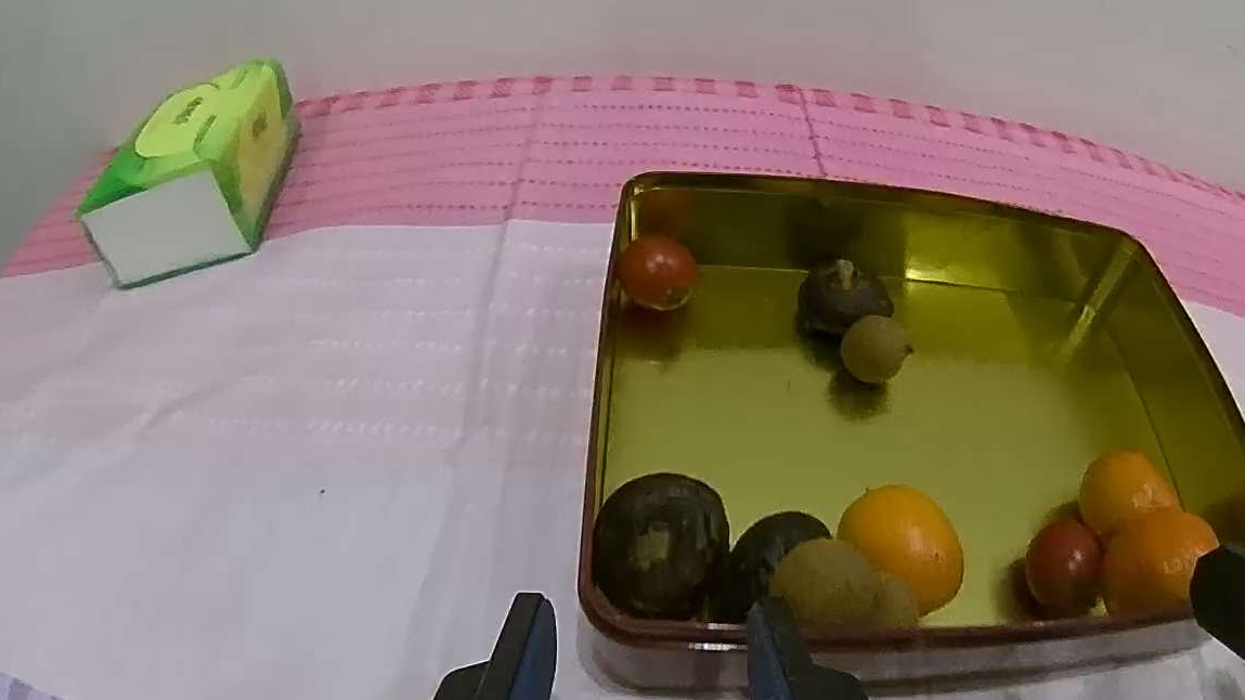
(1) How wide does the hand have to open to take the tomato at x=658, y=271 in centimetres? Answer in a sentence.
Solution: It measures about 2.9 cm.
